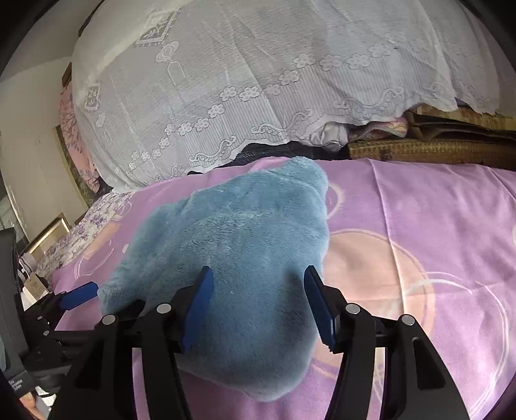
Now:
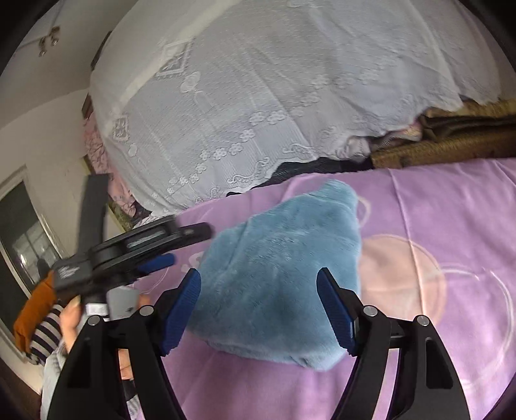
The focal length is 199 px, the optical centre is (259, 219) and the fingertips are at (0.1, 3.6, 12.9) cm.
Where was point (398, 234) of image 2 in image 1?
[376, 231]
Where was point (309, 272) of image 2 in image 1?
[252, 269]
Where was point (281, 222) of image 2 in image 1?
[228, 201]
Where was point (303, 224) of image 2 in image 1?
[256, 205]
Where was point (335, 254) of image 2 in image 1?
[293, 248]
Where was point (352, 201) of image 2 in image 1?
[321, 185]
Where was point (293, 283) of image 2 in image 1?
[227, 281]
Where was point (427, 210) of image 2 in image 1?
[413, 207]
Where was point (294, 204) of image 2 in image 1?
[249, 181]
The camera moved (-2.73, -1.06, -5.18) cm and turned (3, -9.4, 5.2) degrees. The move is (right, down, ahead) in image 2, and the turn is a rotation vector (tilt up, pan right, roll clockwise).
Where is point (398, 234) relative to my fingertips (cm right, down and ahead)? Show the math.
In image 1: (376, 231)
Lens distortion: too large to triangulate
Depth by eye ≈ 21.9 cm
Right of the camera ≈ 18.7 cm
Down from the camera ≈ 2.0 cm
From the fingertips = (right, down, depth) − fingertips = (18.7, 2.0, 21.9) − (0.1, 3.6, 12.9) = (18.6, -1.6, 9.0) cm
Between the fingers? no
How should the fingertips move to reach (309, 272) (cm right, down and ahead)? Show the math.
In image 1: (252, 269)
Lens distortion: too large to triangulate
Depth by eye ≈ 17.8 cm
Right of the camera ≈ 4.7 cm
Down from the camera ≈ 5.0 cm
From the fingertips = (right, down, depth) − fingertips = (4.7, 5.0, 17.8) − (0.1, 3.6, 12.9) = (4.6, 1.4, 4.9) cm
Between the fingers? no
